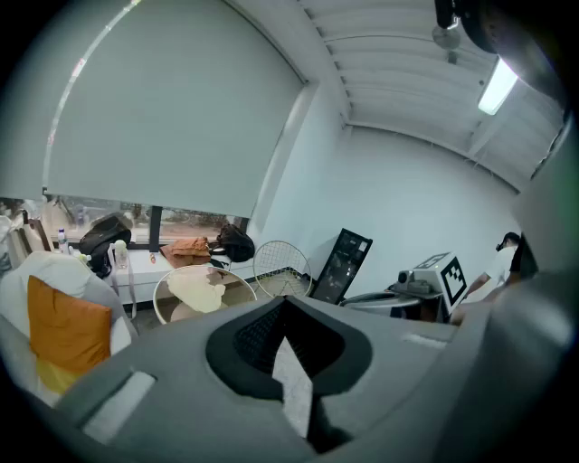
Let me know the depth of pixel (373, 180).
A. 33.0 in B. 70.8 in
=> B.
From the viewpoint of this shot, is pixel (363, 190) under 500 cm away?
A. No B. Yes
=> B.
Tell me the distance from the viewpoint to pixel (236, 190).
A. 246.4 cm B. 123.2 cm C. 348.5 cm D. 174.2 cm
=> B.
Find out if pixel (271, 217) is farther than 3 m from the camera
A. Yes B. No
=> B.
